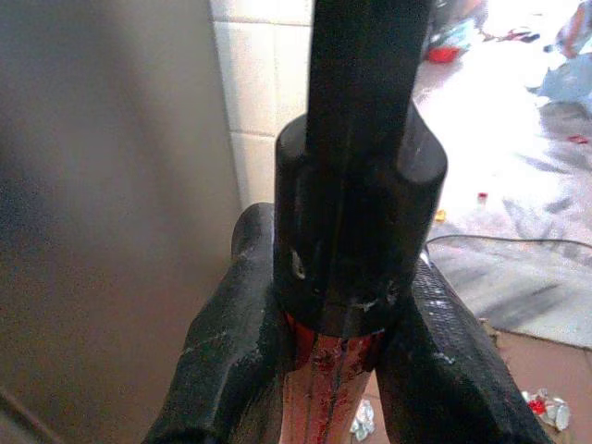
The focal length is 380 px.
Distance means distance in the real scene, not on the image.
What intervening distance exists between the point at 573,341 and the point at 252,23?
1.13m

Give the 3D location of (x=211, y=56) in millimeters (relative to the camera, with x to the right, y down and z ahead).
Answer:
(-163, -300, 701)

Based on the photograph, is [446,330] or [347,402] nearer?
[446,330]

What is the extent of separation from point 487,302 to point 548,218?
0.54 metres

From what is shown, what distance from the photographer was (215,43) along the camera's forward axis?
783 millimetres

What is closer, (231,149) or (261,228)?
(261,228)

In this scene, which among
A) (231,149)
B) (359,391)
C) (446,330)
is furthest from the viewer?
(231,149)

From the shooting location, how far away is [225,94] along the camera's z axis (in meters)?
0.85

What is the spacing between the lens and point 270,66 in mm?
786

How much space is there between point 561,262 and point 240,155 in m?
1.10

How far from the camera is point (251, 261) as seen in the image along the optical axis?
7.4cm

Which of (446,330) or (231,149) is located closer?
(446,330)

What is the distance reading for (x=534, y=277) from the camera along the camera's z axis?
119.8 cm

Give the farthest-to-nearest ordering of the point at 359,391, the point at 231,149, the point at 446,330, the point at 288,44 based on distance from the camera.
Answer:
the point at 231,149
the point at 288,44
the point at 359,391
the point at 446,330

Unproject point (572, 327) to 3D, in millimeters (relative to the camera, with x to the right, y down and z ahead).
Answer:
(761, 306, 1049)

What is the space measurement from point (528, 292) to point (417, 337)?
4.278 ft

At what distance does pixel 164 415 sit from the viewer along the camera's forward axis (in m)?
0.05

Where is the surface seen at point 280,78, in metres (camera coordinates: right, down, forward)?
(-0.039, -0.295, 0.795)

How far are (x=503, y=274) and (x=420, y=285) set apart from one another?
4.327ft

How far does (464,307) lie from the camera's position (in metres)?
0.07

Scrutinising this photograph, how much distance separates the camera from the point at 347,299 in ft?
0.20

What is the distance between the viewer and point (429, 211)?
0.06 metres
